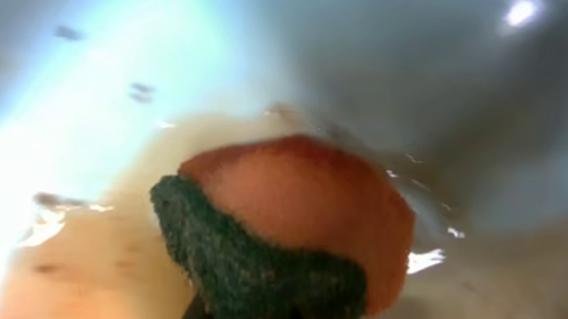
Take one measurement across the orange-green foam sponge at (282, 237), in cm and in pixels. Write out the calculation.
True size ≈ 5.3 cm
Opposite edges: (172, 256), (412, 215)
Apparent size = sqrt((412 - 172)^2 + (256 - 215)^2) = 243 px
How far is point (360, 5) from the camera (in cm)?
7.2
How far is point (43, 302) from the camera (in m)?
0.093
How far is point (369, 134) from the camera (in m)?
0.083
